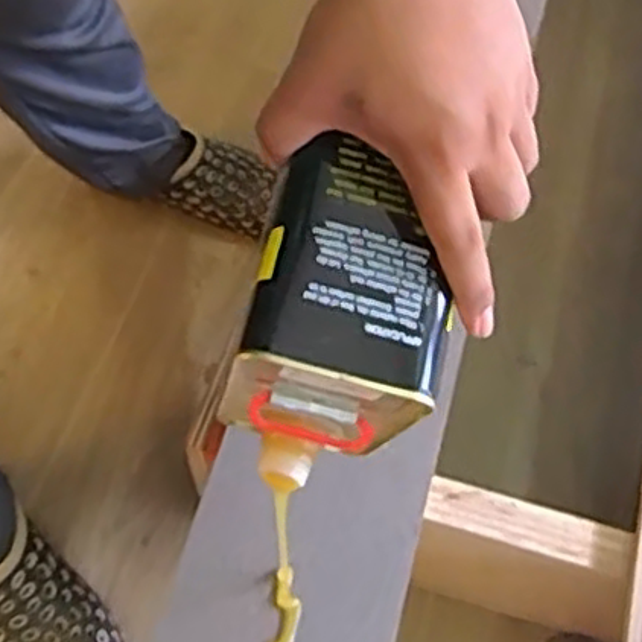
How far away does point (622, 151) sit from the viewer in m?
1.159

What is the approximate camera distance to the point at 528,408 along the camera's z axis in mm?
1011

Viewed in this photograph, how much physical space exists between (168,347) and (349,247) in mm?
661

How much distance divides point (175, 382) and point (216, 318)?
8.6 centimetres

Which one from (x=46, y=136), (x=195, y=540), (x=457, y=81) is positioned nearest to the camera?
(x=457, y=81)

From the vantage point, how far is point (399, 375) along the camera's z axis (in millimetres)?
391

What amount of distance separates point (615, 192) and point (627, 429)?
0.335 m

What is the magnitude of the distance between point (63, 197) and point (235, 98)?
29.4 cm

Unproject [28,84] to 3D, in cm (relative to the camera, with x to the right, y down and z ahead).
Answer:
(-26.0, -21.1, 82.7)

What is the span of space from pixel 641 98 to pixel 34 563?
0.907 meters

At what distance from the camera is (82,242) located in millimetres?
1088

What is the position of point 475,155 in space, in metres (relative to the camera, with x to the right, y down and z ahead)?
(0.065, -0.069, 0.385)

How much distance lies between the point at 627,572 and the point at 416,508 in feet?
0.559

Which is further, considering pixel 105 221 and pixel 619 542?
pixel 105 221

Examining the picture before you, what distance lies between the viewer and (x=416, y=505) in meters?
0.700

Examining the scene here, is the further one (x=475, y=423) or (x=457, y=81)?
(x=475, y=423)

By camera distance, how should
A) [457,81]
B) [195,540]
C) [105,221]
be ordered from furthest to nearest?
[105,221], [195,540], [457,81]

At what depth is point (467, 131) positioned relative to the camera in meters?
0.376

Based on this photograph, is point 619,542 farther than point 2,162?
No

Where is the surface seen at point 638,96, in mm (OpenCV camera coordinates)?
(413, -292, 1186)

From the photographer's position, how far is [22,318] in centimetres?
104.1

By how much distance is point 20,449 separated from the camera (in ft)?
3.143

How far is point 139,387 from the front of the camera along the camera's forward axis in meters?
1.010
